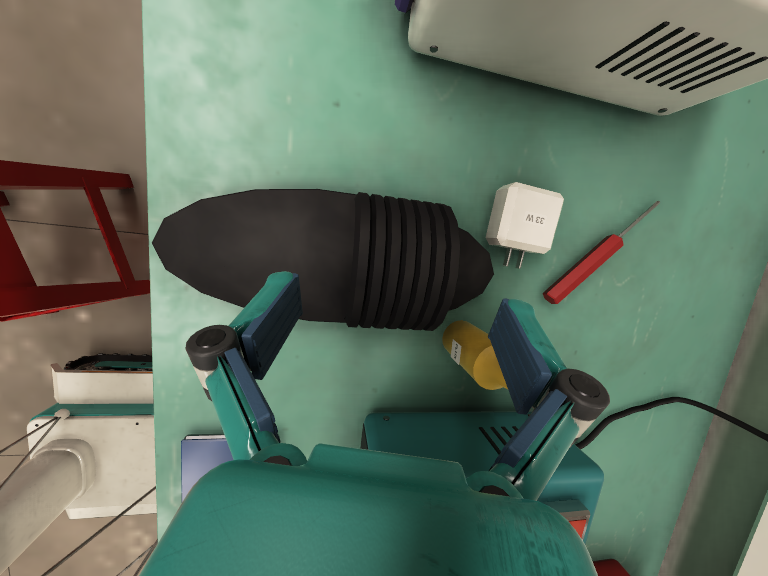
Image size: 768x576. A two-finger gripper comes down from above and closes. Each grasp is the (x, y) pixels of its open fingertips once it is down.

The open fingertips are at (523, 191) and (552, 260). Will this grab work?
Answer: No

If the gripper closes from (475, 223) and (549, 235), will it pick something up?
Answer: Yes

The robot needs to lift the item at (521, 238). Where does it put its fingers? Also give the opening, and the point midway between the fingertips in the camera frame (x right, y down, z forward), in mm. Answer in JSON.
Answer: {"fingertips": [[515, 262], [516, 174]], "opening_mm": 75, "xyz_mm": [115, -60, 237]}

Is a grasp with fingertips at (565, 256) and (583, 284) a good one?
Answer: Yes

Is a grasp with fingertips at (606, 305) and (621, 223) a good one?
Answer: No

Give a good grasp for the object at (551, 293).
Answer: [[568, 254], [585, 282]]

